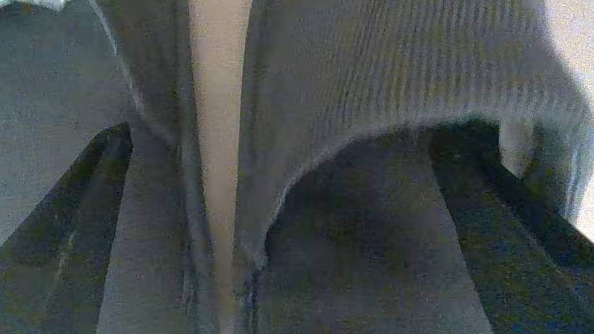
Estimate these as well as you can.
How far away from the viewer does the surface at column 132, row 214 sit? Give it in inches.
5.9

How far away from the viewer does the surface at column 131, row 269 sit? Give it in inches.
4.6

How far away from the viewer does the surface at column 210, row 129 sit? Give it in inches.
6.3

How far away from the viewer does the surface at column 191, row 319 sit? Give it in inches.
4.8

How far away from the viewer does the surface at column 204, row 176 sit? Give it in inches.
6.3

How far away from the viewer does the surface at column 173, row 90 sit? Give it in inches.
6.0

